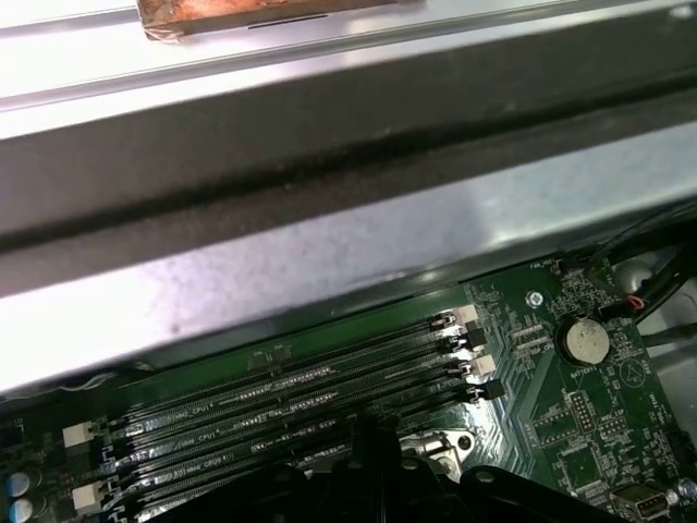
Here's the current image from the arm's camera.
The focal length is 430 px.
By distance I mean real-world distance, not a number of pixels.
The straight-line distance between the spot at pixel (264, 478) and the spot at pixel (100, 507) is 9.2 centimetres.
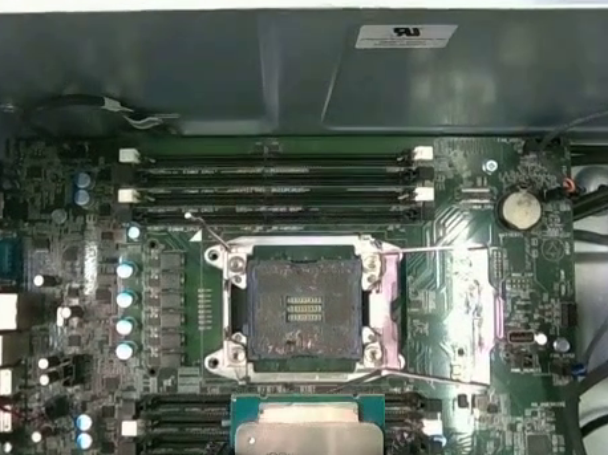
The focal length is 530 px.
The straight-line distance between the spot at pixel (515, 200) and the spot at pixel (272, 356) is 15.0 centimetres.
